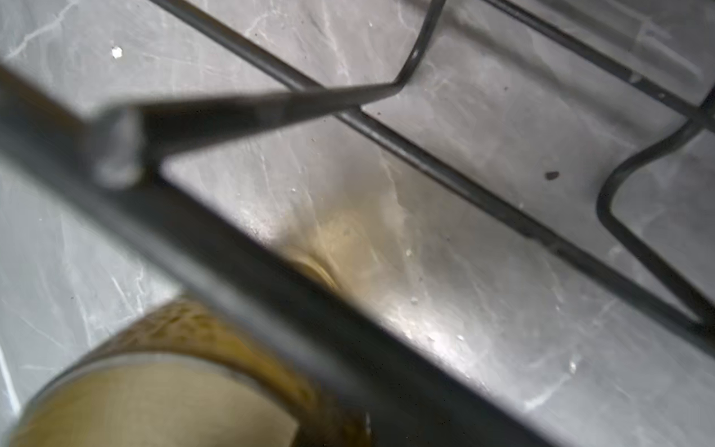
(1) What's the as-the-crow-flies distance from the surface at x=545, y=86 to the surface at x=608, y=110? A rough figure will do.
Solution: I'd say 0.02 metres.
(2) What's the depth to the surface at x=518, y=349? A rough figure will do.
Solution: Approximately 0.14 metres.
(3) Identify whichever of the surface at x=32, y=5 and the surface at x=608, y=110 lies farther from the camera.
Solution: The surface at x=32, y=5 is the more distant one.
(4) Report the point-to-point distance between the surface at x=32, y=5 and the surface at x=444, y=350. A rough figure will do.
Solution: roughly 0.21 metres
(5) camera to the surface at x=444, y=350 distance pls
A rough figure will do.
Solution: That's 0.15 metres.
